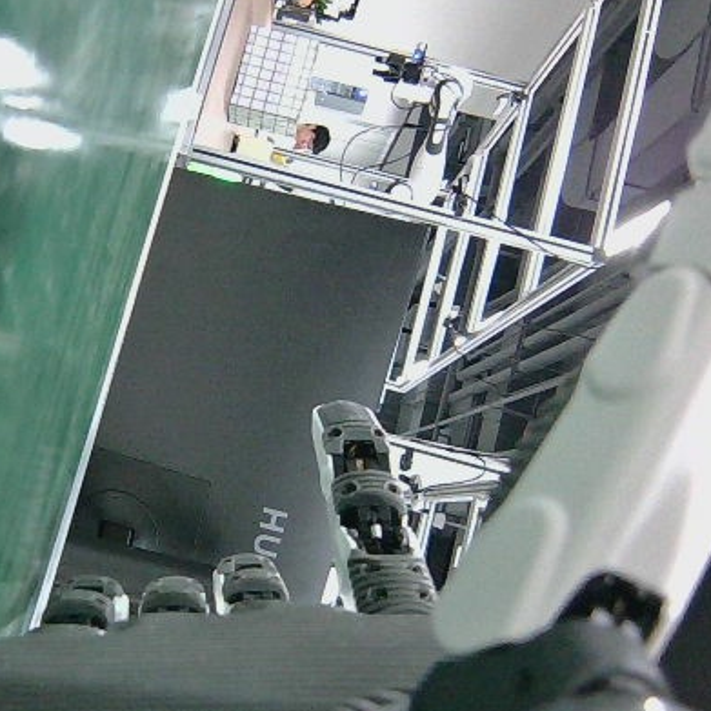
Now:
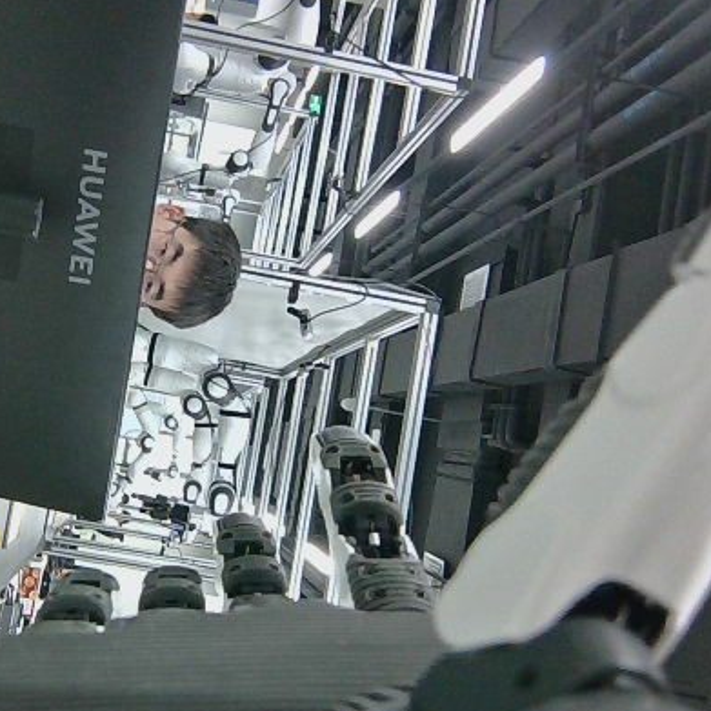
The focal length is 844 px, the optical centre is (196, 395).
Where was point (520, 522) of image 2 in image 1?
on the gripper
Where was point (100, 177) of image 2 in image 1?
[278, 536]
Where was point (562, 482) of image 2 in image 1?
on the gripper
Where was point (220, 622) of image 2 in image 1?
on the gripper
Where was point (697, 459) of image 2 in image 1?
moved
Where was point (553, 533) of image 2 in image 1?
on the gripper
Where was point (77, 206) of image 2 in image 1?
hidden
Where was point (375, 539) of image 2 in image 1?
on the gripper
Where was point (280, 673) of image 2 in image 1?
on the gripper
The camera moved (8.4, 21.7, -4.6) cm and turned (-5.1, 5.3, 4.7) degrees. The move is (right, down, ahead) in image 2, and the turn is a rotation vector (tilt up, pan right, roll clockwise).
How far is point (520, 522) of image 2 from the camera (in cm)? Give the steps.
In image 1: it moves with the camera, so can't triangulate
Depth by eye ≈ 8.0 cm
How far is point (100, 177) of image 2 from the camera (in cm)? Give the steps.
In image 1: (278, 536)
Lens distortion: small
With the camera's turn undone = (278, 536) rotated by (5.1, -5.3, -4.7) degrees = (207, 455)
Parallax in y = 455 − 177 = 278 px
Pixels from centre = 455 − 395 = 60 px
Depth = (focal length × move down − pixels from centre × move ahead) ÷ parallax = (844 × 21.7 − 60 × (-4.6)) ÷ 278 = (18314.8 − (-276)) ÷ 278 = 18590.8 ÷ 278 = 66.9 cm
